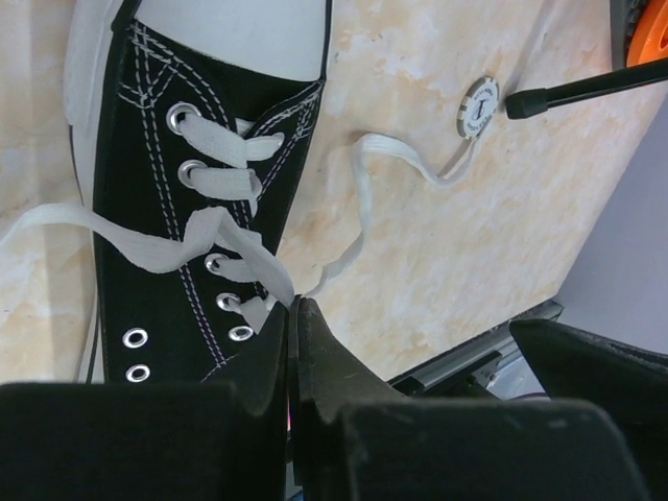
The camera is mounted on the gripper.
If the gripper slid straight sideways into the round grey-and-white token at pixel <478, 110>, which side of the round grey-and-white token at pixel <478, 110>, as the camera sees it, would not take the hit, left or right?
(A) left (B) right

B

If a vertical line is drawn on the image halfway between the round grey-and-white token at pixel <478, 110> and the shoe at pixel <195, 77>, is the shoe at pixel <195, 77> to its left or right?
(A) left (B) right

A

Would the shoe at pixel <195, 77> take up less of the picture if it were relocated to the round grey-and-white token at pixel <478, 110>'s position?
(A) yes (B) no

A

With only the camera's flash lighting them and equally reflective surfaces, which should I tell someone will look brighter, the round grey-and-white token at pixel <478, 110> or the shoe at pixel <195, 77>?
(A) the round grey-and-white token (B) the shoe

B

